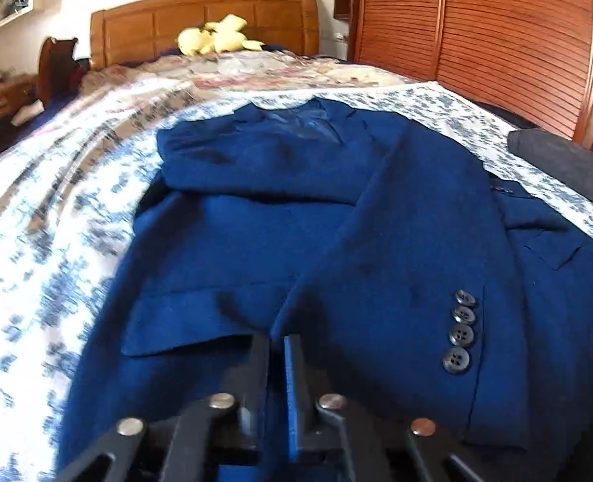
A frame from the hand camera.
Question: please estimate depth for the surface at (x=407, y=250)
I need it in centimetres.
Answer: roughly 18.6 cm

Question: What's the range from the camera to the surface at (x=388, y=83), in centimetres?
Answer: roughly 83.8 cm

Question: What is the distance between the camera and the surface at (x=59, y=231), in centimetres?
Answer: roughly 21.9 cm

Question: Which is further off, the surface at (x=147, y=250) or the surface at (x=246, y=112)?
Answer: the surface at (x=246, y=112)

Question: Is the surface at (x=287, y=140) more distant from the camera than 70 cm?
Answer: nope

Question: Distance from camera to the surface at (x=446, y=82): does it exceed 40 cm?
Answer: yep

